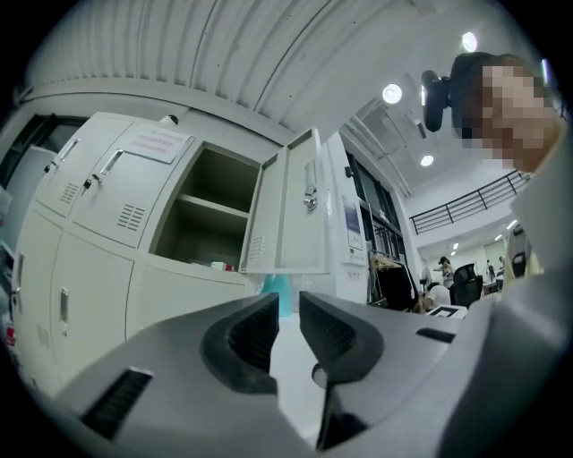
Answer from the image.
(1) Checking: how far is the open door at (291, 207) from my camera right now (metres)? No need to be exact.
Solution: 0.31 m
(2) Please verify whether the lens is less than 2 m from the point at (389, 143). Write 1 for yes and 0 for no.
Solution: 0
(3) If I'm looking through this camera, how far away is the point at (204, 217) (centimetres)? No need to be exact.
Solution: 49 cm
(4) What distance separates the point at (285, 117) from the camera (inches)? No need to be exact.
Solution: 47 in
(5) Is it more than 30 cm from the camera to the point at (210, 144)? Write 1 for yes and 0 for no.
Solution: 1
